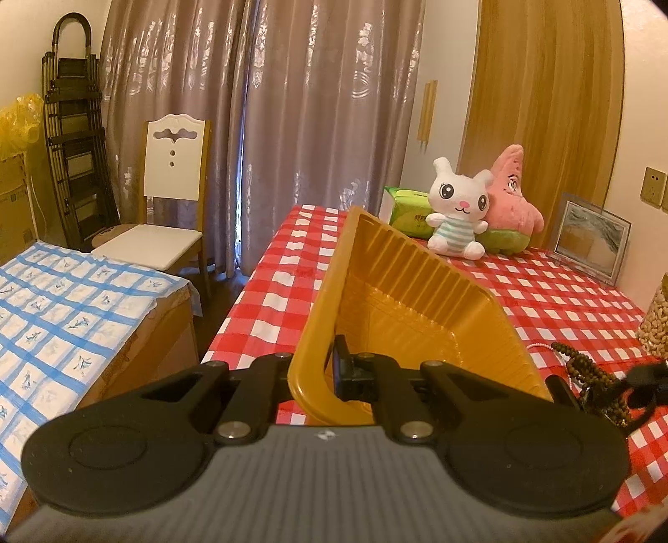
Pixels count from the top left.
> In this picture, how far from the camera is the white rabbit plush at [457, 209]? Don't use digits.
Five hundred forty-one millimetres.
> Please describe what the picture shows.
The picture shows a black gripper at a yellow plastic container on a table with a red and white checked cloth, with plush toys and a framed picture behind it, and a white chair, a folded ladder and curtains in the background.
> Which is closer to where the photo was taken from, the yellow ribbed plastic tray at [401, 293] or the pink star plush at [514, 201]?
The yellow ribbed plastic tray.
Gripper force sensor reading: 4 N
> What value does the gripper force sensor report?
4 N
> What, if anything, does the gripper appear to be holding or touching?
The gripper appears to be holding the near edge of a yellow ribbed plastic container.
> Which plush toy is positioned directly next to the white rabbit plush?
A pink star-shaped plush toy is next to the white rabbit plush.
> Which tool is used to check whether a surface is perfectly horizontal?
A spirit level
